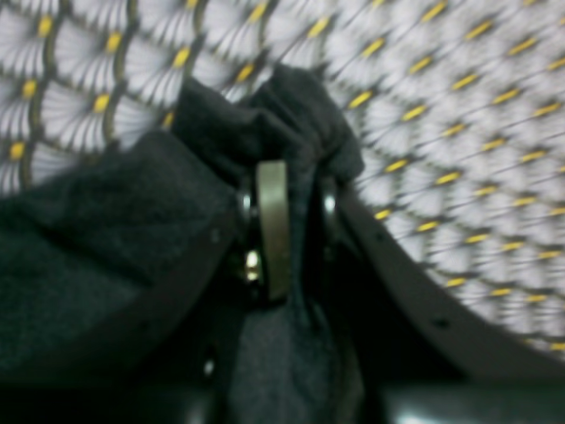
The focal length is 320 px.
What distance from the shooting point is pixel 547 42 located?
0.173 m

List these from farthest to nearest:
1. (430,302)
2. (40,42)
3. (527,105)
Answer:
(527,105) → (40,42) → (430,302)

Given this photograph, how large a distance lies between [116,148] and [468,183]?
181 millimetres

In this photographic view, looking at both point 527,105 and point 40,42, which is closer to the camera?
point 40,42

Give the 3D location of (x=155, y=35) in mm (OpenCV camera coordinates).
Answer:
(-57, -80, 148)

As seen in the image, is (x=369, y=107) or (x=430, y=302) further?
(x=369, y=107)

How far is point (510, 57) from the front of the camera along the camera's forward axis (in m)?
0.171

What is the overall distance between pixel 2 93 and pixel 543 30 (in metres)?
0.273

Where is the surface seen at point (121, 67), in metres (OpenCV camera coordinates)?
(-0.072, -0.065, 0.148)

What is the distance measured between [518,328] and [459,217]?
81 millimetres

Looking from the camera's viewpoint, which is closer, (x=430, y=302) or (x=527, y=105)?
(x=430, y=302)

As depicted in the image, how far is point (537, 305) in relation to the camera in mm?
187

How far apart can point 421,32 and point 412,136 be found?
53 millimetres

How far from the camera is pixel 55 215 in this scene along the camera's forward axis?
126 mm

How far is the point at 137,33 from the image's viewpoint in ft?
0.483

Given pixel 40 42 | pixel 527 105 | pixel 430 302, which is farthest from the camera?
pixel 527 105

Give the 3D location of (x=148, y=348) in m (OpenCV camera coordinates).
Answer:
(-0.021, 0.022, 0.052)

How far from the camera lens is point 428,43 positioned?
0.164 metres

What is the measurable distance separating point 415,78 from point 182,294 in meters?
0.159

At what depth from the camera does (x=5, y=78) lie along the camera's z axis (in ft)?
0.467

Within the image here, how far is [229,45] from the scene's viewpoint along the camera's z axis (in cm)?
15.3

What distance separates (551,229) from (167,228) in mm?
213

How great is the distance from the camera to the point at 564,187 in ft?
0.600
